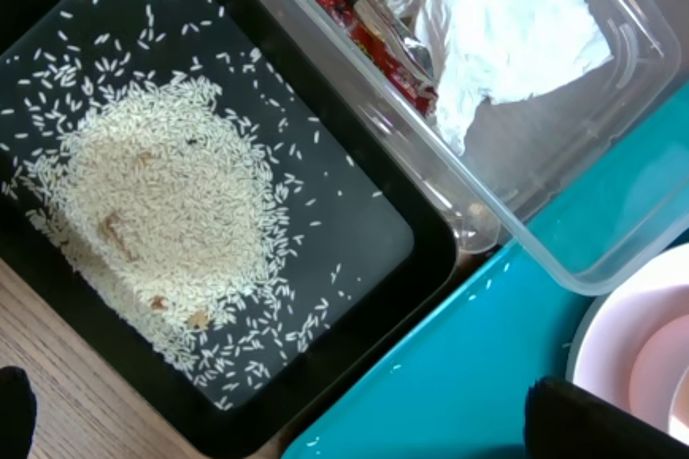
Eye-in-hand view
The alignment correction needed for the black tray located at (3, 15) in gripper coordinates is 15 cm left and 5 cm up.
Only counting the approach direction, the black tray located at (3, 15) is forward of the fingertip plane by 22 cm.
